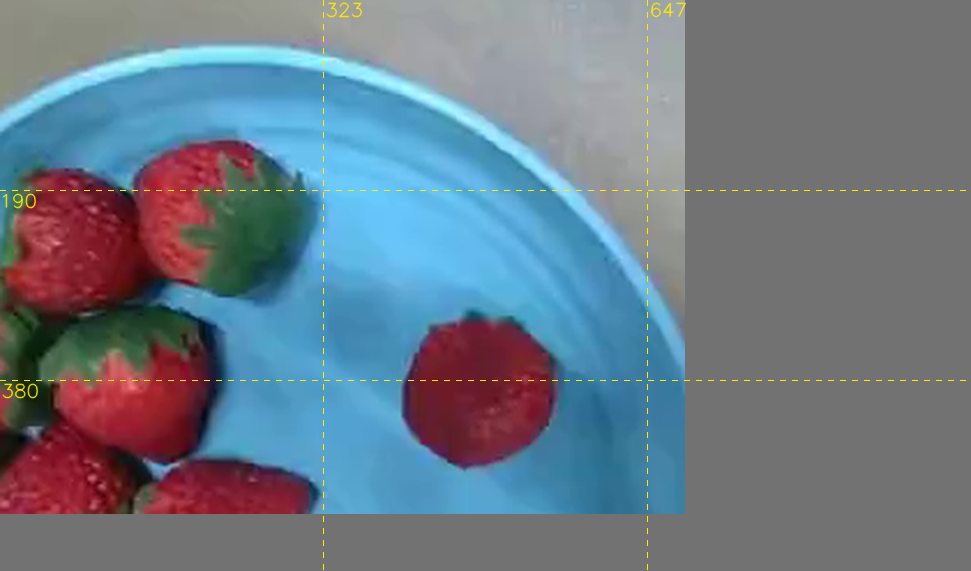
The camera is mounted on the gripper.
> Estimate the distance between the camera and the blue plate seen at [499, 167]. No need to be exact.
Maybe 172 millimeters.
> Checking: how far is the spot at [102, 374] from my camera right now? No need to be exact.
The spot at [102, 374] sits about 183 millimeters away.
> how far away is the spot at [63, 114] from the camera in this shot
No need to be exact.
It's roughly 196 millimeters from the lens.
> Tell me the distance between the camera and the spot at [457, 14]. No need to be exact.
About 195 millimeters from the camera.
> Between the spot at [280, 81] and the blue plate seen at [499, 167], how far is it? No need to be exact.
Around 46 millimeters.
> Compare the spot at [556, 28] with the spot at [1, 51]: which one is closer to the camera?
It looks like the spot at [556, 28] is nearer.
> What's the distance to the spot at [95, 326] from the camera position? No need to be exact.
Roughly 189 millimeters.
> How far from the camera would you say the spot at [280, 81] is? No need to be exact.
Around 184 millimeters.
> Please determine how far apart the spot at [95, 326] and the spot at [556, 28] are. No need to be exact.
They're about 113 millimeters apart.
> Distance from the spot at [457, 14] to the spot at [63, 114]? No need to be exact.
Roughly 83 millimeters.
